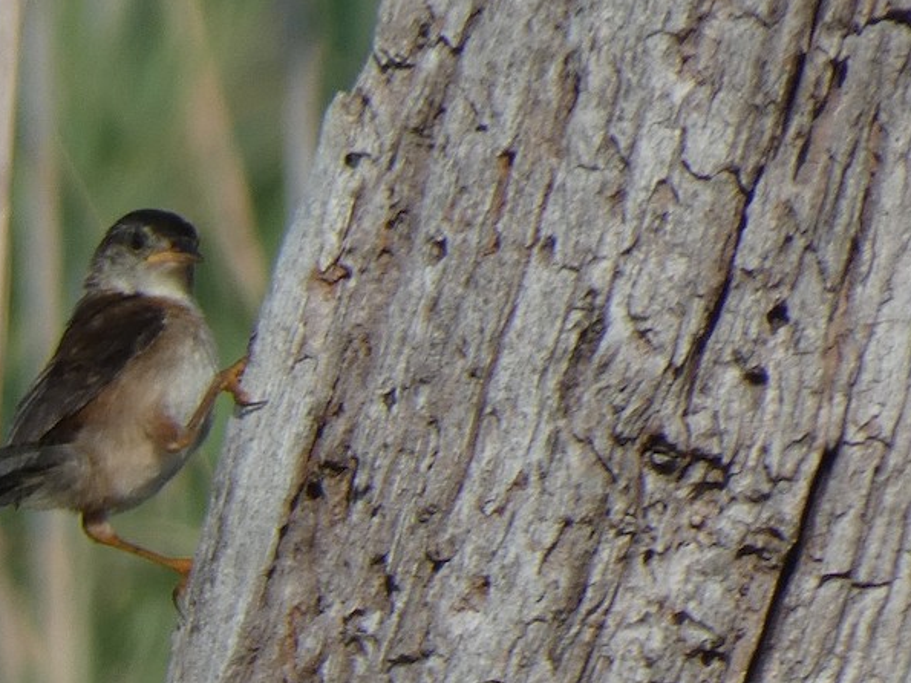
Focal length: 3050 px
> Do you know how wide the bird is? Reply in plain English.
Width-wise, the bird comes in at 4.5 centimeters.
> Compute the depth of the bird in camera coordinates. Reply in plain English.
The camera is separated from the bird by 82.1 centimeters.
